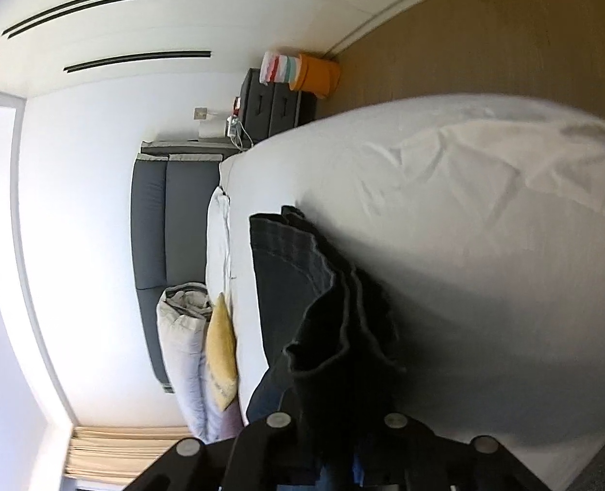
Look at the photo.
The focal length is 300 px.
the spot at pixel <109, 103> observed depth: 1.76 metres
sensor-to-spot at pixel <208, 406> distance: 1.71 metres
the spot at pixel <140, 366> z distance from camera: 2.24 metres
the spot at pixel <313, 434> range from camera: 0.07 metres
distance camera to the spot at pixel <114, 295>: 2.09 metres
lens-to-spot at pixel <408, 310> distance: 0.12 metres
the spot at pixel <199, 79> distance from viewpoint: 1.93 metres
